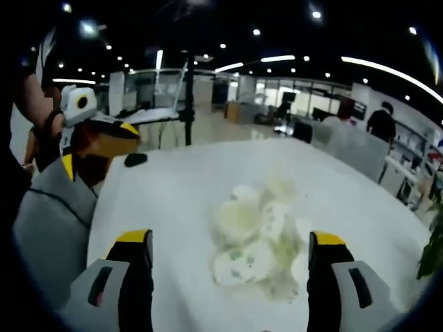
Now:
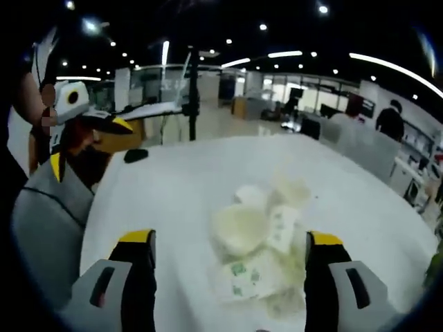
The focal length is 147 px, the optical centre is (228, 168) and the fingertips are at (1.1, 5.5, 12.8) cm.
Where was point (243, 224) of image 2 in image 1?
[239, 216]
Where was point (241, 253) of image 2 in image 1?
[238, 242]
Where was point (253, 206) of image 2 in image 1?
[248, 202]
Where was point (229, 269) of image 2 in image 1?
[228, 255]
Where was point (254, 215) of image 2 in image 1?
[249, 209]
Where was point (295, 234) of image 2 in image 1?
[285, 226]
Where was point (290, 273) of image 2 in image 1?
[282, 259]
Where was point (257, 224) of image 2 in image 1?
[251, 217]
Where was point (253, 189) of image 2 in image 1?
[248, 188]
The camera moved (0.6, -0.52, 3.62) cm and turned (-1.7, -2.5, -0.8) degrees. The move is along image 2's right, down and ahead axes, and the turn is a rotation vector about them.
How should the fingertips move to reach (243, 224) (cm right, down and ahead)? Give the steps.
Same point in image 1: (239, 216)
Lens distortion: small
Corrected for the turn = (239, 216) rotated by (1.7, 2.5, 0.8) degrees = (245, 212)
Disparity in y = 212 - 224 = -12 px
Pixels from centre = 212 - 168 = 44 px
Depth = (focal length * move down - pixels from centre * move ahead) / disparity = (147 * (-0.52) - 44 * 3.62) / (-12) = (-76.44 - 159.28) / (-12) = -235.72 / (-12) = 19.6 cm
Right of the camera: about 2.0 cm
Down from the camera: about 7.8 cm
From the fingertips = (right, down, depth) - fingertips = (2.0, 7.8, 19.6) - (1.1, 5.5, 12.8) = (0.9, 2.3, 6.8) cm
Between the fingers? no
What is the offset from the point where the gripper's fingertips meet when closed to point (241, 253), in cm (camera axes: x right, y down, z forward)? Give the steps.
Same point in image 1: (238, 242)
Lens distortion: too large to triangulate
Depth by eye: about 15.9 cm
Right of the camera: about 1.5 cm
Down from the camera: about 10.5 cm
From the fingertips = (right, down, depth) - fingertips = (1.5, 10.5, 15.9) - (1.1, 5.5, 12.8) = (0.4, 5.0, 3.1) cm
Between the fingers? no
